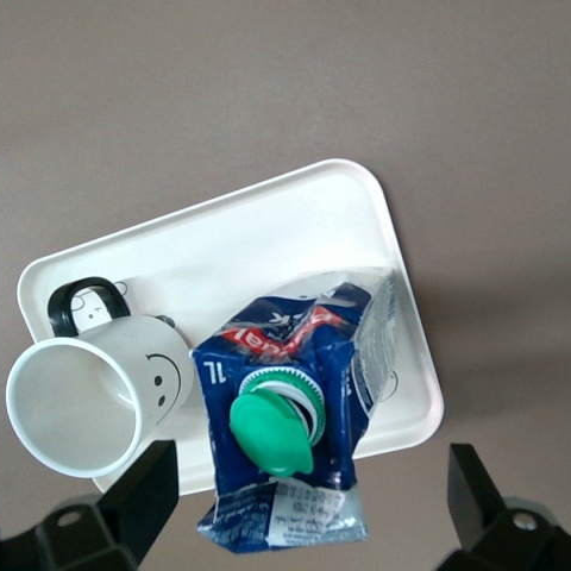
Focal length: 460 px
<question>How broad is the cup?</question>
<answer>9.2 centimeters</answer>
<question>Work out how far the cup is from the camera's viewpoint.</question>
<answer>34.4 centimeters</answer>
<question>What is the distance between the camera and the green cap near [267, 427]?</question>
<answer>15.1 centimeters</answer>
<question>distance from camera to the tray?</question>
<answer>35.8 centimeters</answer>
